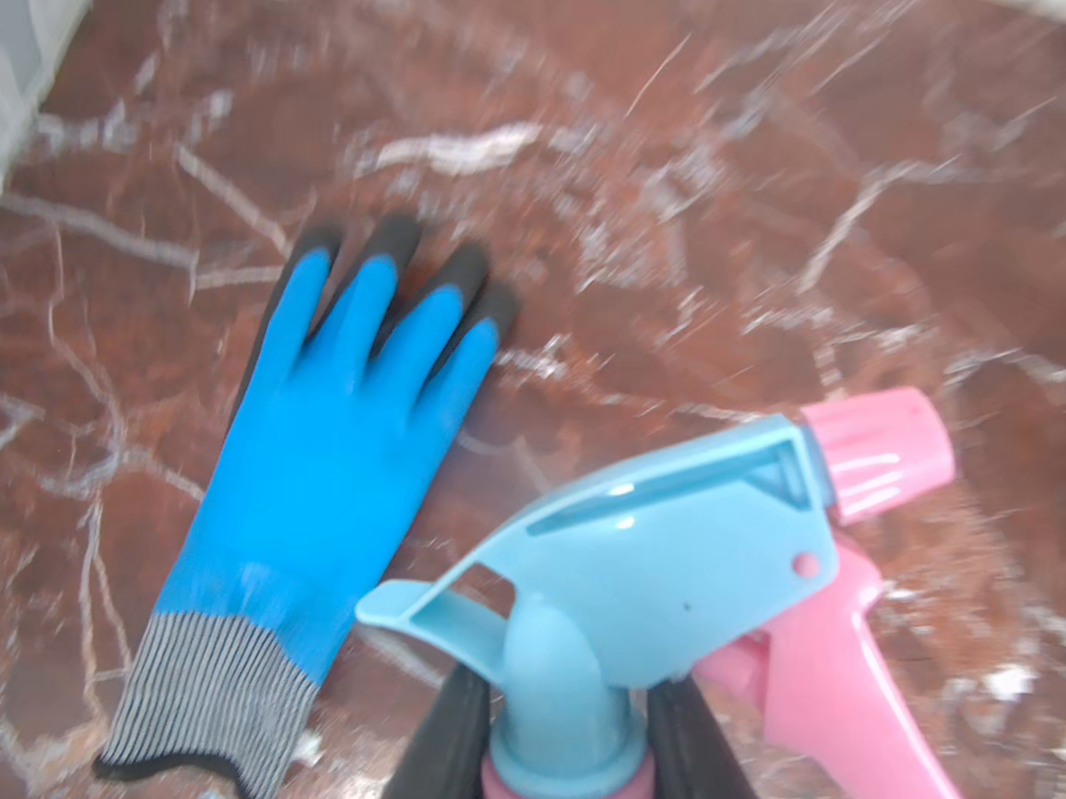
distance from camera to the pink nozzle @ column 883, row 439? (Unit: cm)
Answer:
The pink nozzle @ column 883, row 439 is at a depth of 6.4 cm.
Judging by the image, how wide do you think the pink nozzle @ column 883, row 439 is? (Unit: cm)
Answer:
Edge to edge, the pink nozzle @ column 883, row 439 spans 1.5 cm.
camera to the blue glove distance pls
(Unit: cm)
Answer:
Along the camera's viewing axis, the blue glove is 21.9 cm out.
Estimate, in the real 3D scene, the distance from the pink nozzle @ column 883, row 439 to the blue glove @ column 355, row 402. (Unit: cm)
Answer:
Between the pink nozzle @ column 883, row 439 and the blue glove @ column 355, row 402, the distance is 20.4 cm.
